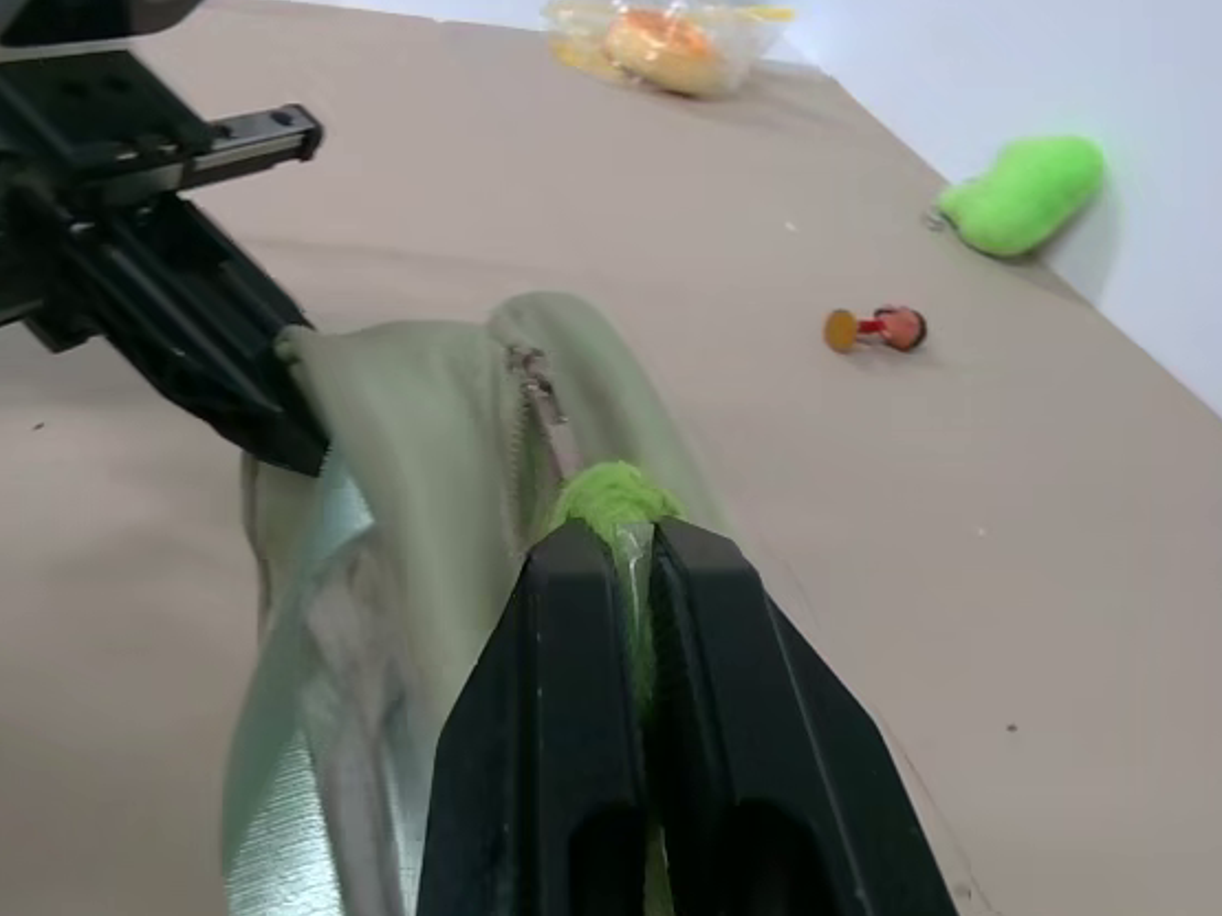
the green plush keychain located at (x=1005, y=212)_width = 67 millimetres
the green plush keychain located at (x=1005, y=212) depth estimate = 628 millimetres
